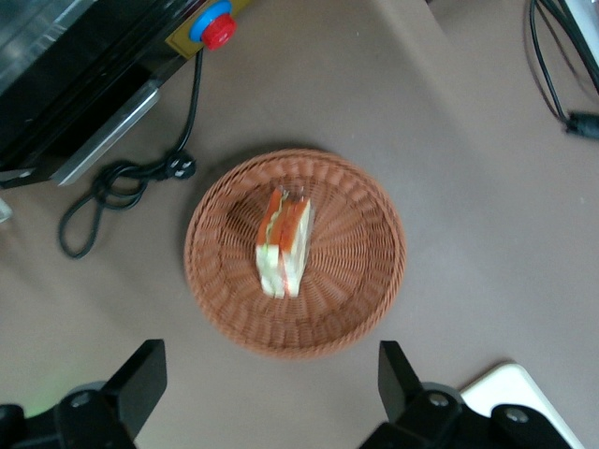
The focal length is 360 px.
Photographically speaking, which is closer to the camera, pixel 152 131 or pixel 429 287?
pixel 152 131

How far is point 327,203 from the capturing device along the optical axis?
0.504 metres

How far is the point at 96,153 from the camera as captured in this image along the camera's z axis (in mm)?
387

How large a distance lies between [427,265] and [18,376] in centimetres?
64.8

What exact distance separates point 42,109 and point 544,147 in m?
0.620

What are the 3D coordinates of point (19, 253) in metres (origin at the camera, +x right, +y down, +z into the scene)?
(-0.398, 0.035, 0.508)

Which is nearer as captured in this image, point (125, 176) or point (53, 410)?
point (53, 410)

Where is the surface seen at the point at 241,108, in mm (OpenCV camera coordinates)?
(-79, -159, 479)

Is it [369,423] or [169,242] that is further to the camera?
[369,423]

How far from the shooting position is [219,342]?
1.846ft

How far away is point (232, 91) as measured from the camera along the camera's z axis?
47.3 centimetres

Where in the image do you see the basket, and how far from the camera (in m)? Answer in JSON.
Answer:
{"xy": [346, 309], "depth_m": 0.537}

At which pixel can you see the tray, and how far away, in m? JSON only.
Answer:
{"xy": [509, 387], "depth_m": 0.614}

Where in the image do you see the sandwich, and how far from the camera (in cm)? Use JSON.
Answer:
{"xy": [284, 243], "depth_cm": 39.8}

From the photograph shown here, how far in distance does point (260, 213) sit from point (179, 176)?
11.7cm

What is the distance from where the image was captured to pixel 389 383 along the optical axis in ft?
0.416

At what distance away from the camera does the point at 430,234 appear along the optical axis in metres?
0.540

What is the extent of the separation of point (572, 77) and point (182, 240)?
0.588 m

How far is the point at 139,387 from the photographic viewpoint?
124mm

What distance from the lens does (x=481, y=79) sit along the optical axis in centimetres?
48.9
